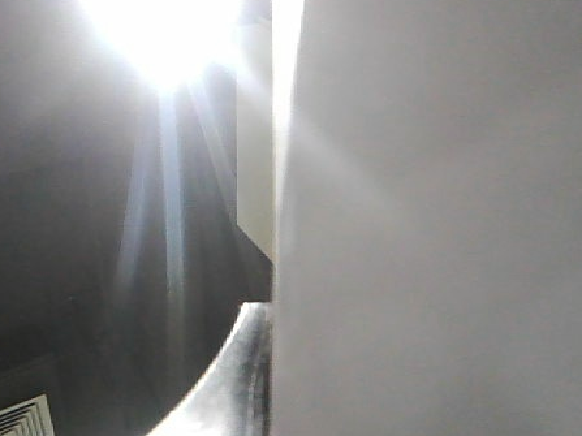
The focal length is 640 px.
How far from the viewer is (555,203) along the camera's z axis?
0.06 metres

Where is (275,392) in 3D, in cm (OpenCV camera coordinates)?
(-0.2, 2.1, 7.9)

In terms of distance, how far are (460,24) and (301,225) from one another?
2.9 cm

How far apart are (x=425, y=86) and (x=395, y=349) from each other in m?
0.03

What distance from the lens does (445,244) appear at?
6.7cm

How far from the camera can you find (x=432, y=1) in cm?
6.5

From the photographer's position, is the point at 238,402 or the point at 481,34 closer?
the point at 481,34

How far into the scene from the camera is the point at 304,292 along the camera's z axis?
7.8 cm

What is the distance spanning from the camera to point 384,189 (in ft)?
0.23

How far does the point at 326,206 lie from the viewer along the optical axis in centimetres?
7.3

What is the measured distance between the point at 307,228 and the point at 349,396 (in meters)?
0.02

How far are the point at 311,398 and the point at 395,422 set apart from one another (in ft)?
0.03

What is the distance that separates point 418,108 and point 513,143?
0.033ft

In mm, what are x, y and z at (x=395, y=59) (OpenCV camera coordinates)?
(11, -17, 68)

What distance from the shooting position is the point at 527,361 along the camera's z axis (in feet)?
0.21

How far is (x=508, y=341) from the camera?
0.213 feet

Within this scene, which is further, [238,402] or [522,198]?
[238,402]

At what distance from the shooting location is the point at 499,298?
0.07 m

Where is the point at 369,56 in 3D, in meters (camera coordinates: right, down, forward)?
(0.008, -0.018, 0.069)

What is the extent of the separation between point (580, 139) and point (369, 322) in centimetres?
2.9
